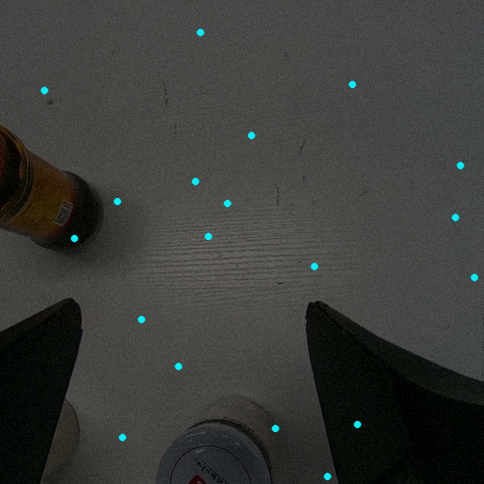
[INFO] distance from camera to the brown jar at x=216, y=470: 0.218 m
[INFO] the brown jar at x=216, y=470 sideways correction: right by 0.009 m
